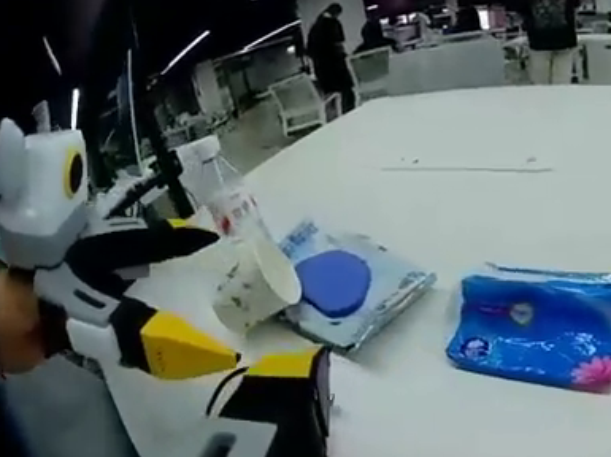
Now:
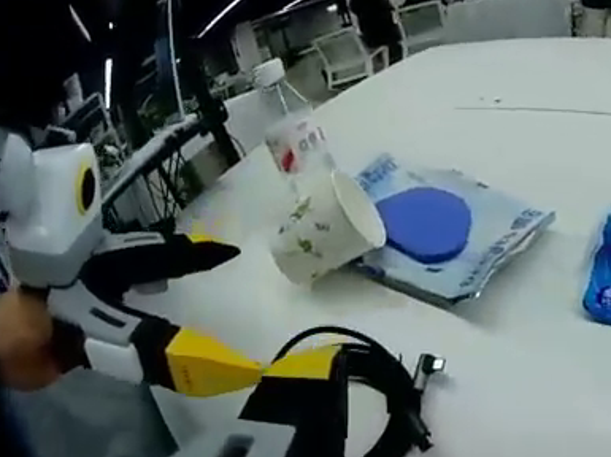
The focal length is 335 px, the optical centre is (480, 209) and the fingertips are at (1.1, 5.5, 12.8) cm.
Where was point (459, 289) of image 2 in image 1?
[350, 339]
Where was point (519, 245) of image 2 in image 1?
[400, 303]
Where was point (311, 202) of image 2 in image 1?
[240, 266]
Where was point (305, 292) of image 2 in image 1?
[240, 339]
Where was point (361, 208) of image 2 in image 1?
[280, 272]
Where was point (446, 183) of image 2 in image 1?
[354, 246]
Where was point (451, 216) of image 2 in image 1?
[353, 277]
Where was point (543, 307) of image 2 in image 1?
[419, 355]
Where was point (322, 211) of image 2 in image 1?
[248, 274]
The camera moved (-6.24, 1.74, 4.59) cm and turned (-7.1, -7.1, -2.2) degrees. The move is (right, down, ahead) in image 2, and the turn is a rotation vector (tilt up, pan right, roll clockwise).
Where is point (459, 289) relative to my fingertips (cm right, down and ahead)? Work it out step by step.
In image 1: (350, 339)
Lens distortion: too large to triangulate
Depth ≈ 21.6 cm
Right of the camera = (x - centre x) × depth / focal length = (459 - 480) × 21.6 / 335 = -1.4 cm
Down from the camera = (y - centre y) × depth / focal length = (289 - 209) × 21.6 / 335 = 5.2 cm
Offset = (right, down, depth) - fingertips = (-1.4, 5.2, 21.6) - (1.1, 5.5, 12.8) = (-2.5, -0.3, 8.8) cm
Between the fingers? no
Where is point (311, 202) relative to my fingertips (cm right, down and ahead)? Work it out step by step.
In image 1: (240, 266)
Lens distortion: too large to triangulate
Depth ≈ 23.4 cm
Right of the camera ≈ -12.9 cm
Down from the camera ≈ -0.5 cm
Offset = (right, down, depth) - fingertips = (-12.9, -0.5, 23.4) - (1.1, 5.5, 12.8) = (-14.0, -6.0, 10.6) cm
Between the fingers? no
